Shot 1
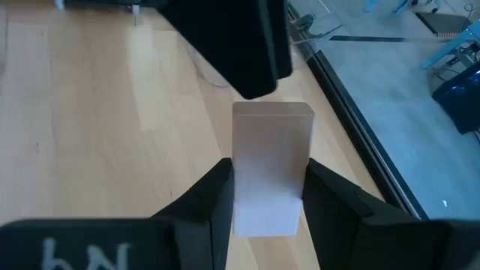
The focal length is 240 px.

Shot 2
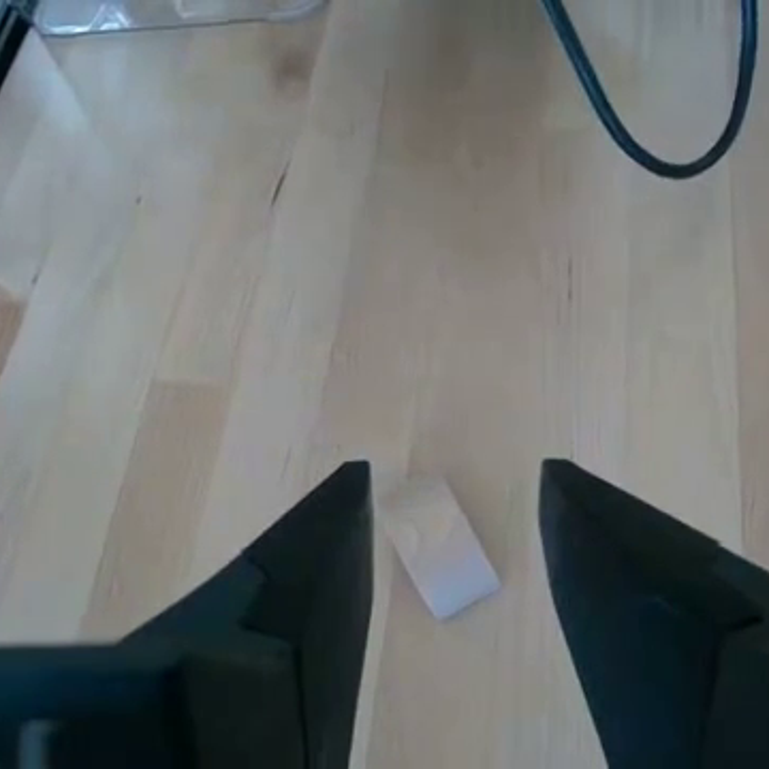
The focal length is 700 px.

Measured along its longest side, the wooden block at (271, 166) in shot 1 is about 60 millimetres.
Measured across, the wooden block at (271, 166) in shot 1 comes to 29 millimetres.
